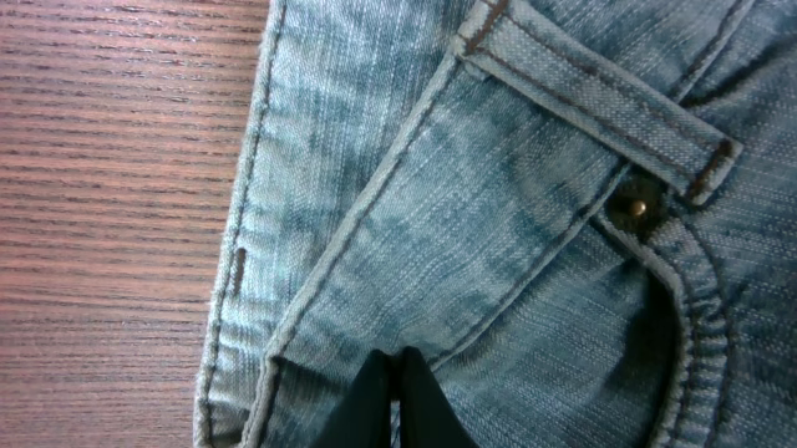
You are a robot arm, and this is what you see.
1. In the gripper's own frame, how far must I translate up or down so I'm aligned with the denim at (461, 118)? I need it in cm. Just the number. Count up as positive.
5.7
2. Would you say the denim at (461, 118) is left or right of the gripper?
right
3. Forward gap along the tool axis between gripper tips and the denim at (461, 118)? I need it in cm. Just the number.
0.7
